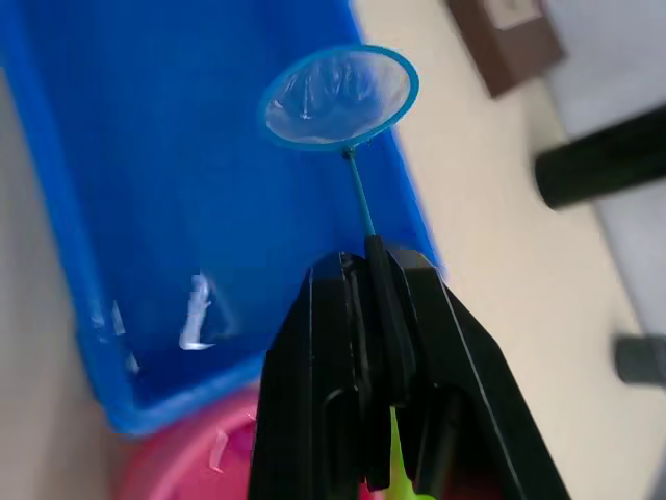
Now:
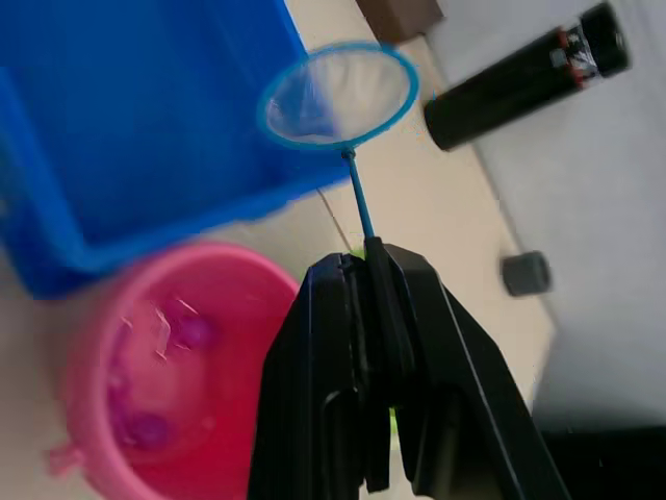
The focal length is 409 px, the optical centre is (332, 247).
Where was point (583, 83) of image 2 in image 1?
out of view
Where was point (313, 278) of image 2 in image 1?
on the gripper
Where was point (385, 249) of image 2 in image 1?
on the gripper
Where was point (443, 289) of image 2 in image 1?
on the gripper
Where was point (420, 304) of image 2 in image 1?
on the gripper
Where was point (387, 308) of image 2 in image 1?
on the gripper
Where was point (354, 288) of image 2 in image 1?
on the gripper
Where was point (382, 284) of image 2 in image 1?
on the gripper
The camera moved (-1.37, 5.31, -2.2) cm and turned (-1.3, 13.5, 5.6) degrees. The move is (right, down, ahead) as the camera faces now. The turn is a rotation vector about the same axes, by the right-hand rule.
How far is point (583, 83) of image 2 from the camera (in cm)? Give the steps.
In image 1: out of view, so can't triangulate
Depth ≈ 41.9 cm
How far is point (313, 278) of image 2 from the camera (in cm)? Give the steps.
In image 1: it moves with the camera, so can't triangulate
Depth ≈ 7.3 cm
